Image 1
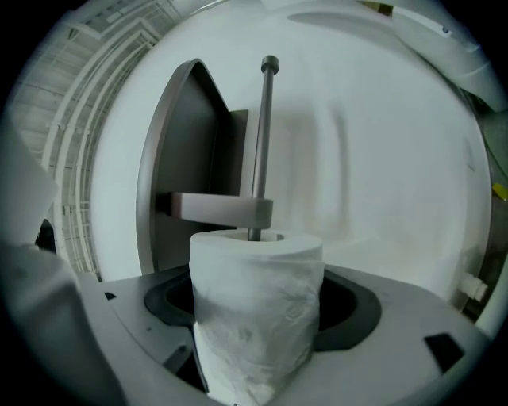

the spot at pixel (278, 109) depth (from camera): 5.6 inches
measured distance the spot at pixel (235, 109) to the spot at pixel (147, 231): 7.4 inches
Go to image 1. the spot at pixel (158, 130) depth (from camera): 2.4 inches
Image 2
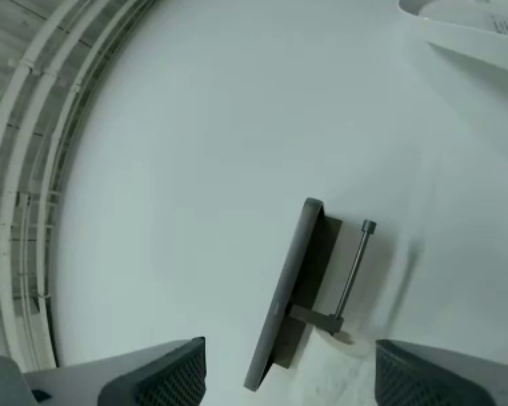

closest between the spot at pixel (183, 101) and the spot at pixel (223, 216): the spot at pixel (223, 216)
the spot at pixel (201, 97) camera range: 22.1 inches
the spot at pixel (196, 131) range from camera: 21.1 inches
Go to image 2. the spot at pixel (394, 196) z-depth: 11.3 inches
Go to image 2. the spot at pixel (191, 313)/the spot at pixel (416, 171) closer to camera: the spot at pixel (416, 171)
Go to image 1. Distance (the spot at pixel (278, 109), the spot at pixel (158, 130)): 6.0 inches
